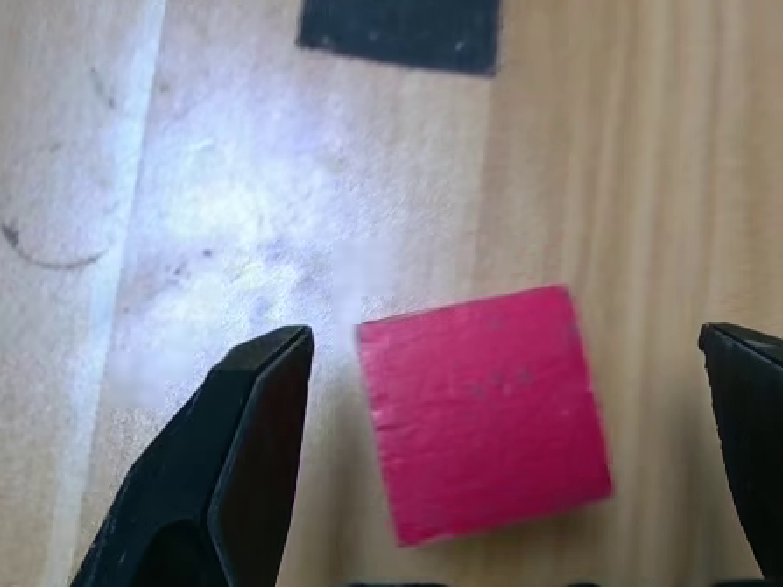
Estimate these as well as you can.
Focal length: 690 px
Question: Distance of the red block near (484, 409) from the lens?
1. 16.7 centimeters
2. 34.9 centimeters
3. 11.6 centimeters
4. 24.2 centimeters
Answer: 3

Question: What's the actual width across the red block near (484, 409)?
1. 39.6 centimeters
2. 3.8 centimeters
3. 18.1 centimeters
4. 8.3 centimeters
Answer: 2

